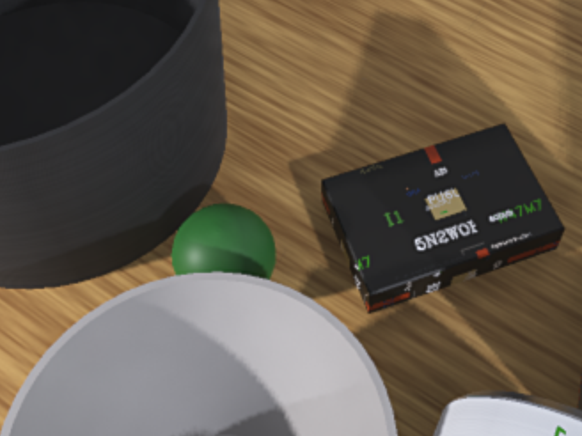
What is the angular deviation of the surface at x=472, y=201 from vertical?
~90°
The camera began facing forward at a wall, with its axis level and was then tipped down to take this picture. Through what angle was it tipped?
~60°
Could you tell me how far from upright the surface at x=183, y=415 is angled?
~36°
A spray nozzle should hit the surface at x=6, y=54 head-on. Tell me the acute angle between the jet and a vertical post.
~0°
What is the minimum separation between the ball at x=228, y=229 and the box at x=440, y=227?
~2.9 centimeters
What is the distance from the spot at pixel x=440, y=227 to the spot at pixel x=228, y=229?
~9.1 centimeters
